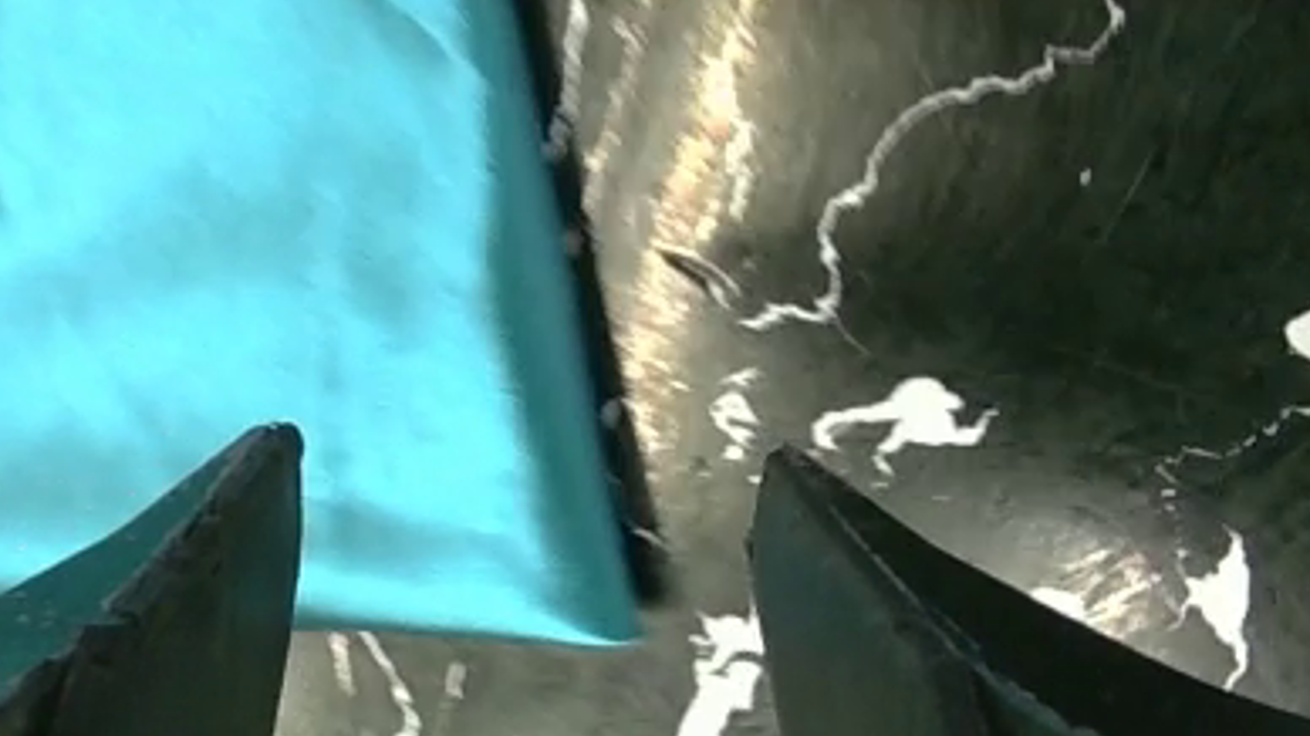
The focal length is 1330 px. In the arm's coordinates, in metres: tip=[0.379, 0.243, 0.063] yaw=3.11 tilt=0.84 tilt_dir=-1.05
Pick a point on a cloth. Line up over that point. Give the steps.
Cloth: pixel (65, 102)
Where the gripper would land: (685, 376)
Offset right in the picture ~ -0.121 m
Offset up in the picture ~ 0.038 m
Picture right, in the arm's axes = (cos(yaw), sin(yaw)) = (cos(3.11), sin(3.11)) = (-1.000, 0.032)
Picture up, in the arm's axes = (-sin(yaw), cos(yaw)) = (-0.032, -1.000)
Move = offset right * picture right + offset up * picture up = -0.121 * (-1.000, 0.032) + 0.038 * (-0.032, -1.000) = (0.120, -0.042) m
Target = tip + move = (0.379, 0.243) + (0.120, -0.042) = (0.499, 0.201) m
Length of the move = sqrt(0.120**2 + (-0.042)**2) = 0.127 m
Already lined up (within 0.02 m)? 0.127 >= 0.02, so no
